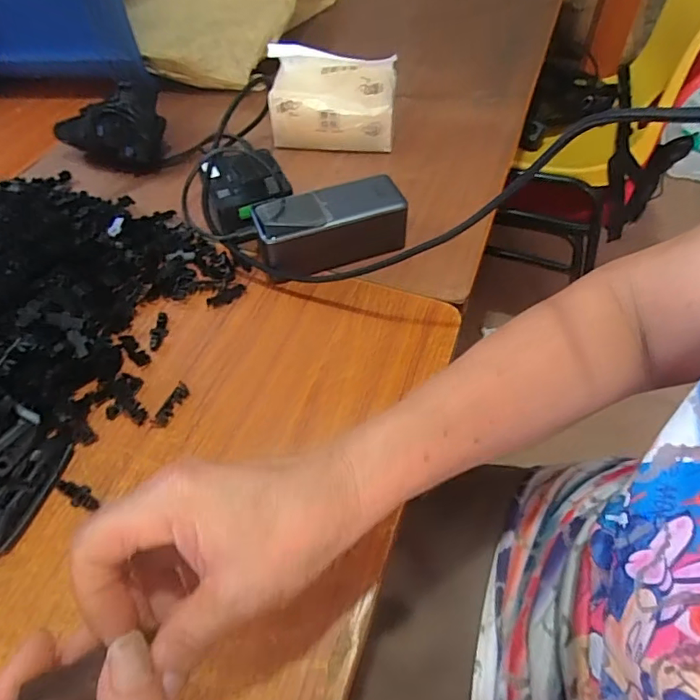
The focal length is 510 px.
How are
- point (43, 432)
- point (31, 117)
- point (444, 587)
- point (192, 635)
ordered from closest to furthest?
1. point (192, 635)
2. point (43, 432)
3. point (444, 587)
4. point (31, 117)

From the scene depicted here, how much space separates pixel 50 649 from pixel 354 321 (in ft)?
0.918

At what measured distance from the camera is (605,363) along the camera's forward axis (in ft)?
0.961

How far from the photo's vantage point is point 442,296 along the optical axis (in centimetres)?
43.0

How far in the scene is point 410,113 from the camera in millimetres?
597

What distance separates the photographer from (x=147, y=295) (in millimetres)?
437

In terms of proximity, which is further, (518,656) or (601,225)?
(601,225)

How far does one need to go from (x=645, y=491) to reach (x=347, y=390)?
7.86 inches

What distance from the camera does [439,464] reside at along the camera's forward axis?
26.1cm

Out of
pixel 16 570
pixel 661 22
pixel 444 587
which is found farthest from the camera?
pixel 661 22

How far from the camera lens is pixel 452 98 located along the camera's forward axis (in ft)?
2.098

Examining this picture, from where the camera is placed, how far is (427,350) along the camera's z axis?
0.402 meters

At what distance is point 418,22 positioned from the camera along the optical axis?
0.871 metres

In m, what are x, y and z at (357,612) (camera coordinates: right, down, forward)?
(0.004, 0.145, 0.300)

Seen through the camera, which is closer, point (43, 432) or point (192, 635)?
point (192, 635)

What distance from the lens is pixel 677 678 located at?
0.193m

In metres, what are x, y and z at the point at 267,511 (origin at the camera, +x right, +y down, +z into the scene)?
(-0.035, 0.067, 0.226)

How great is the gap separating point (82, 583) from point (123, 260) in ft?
0.983

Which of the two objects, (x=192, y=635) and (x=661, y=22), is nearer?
(x=192, y=635)

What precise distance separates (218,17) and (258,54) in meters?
0.065

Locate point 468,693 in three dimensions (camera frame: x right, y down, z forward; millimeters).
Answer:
(81, 232, 370)

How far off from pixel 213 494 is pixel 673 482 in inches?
8.12

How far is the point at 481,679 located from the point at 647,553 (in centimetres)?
18.4
